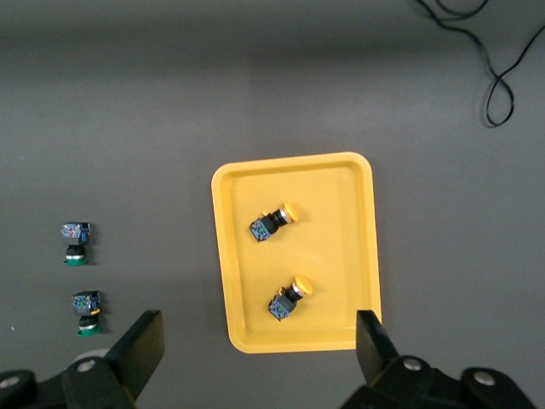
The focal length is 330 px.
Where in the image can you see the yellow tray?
[292, 163]

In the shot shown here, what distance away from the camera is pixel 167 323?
0.624m

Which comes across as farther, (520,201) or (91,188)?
(91,188)

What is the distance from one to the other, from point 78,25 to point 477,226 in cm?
77.9

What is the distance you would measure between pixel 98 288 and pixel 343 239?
47.5 centimetres

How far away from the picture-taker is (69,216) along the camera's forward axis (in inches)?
24.53

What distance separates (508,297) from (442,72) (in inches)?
15.52

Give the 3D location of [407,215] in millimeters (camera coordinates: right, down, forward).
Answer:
(225, 16, 558)

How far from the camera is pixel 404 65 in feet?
1.759

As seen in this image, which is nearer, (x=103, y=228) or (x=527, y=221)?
(x=527, y=221)

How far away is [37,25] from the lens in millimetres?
593

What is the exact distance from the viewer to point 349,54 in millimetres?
543

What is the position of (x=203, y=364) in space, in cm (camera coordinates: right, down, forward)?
(-13.5, 30.2, 62.5)

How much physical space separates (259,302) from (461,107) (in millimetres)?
478

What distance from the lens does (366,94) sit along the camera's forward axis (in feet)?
1.792

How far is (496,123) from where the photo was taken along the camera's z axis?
1.740 ft

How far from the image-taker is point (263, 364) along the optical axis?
0.613m
